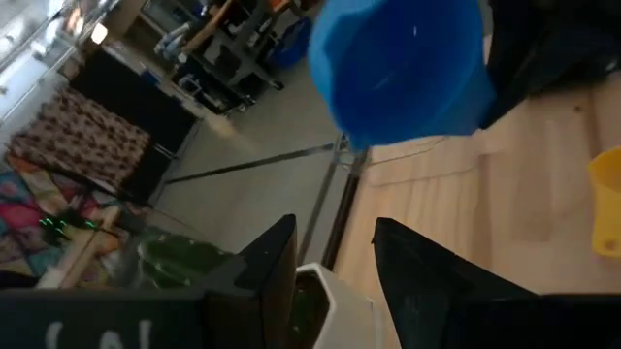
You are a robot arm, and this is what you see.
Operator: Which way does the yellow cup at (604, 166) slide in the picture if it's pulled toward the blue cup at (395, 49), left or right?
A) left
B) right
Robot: A) left
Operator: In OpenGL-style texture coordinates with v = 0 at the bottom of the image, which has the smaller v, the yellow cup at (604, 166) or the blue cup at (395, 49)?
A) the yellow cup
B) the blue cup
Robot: A) the yellow cup
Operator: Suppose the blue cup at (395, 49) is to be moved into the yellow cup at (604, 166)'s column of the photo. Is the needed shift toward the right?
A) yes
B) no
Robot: A) yes
